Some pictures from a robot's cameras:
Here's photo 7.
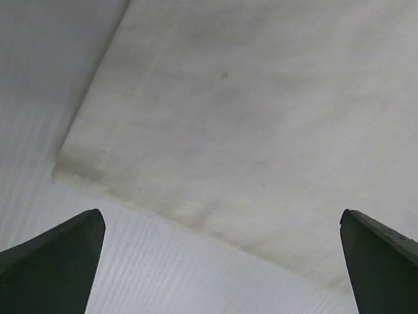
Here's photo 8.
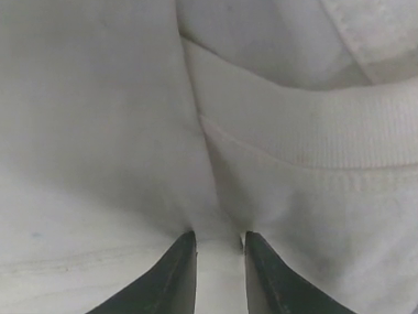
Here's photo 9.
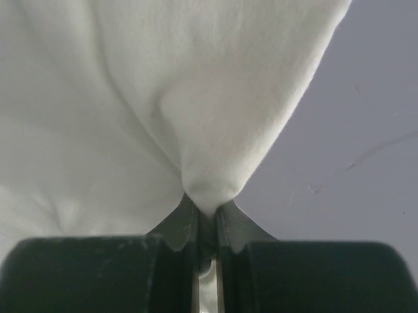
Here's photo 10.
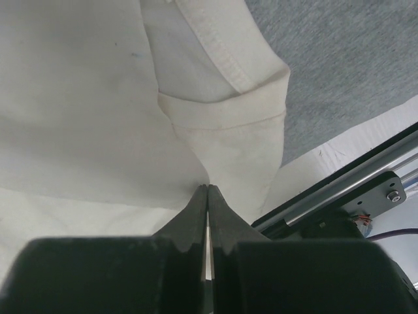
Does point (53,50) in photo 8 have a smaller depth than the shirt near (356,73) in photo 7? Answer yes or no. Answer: Yes.
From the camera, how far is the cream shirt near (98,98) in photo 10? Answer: Approx. 6.4 inches.
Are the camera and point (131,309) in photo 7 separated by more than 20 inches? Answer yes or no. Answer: No.
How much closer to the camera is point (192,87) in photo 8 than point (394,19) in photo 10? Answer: 1.2 inches.
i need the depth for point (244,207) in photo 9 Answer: Approx. 19.2 inches.
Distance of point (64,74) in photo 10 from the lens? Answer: Approx. 5.8 inches.
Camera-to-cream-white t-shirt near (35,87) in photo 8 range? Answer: Approx. 4.7 inches.
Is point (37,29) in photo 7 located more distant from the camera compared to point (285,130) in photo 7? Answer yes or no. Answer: No.
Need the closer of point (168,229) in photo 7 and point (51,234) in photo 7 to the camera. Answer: Point (51,234) in photo 7.
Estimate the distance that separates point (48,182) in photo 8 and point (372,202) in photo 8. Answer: Approx. 3.8 inches.
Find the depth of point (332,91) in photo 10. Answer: Approx. 6.9 inches.
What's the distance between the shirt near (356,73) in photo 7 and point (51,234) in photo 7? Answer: Approx. 5.9 inches.
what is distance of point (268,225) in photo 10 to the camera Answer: Approx. 12.9 inches.
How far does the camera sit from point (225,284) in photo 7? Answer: Approx. 9.4 inches.
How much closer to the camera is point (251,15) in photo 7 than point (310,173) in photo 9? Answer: 7.7 inches.
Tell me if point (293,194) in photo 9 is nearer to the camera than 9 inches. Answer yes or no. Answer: No.
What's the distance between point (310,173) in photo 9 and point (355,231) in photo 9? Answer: Approx. 4.1 inches.
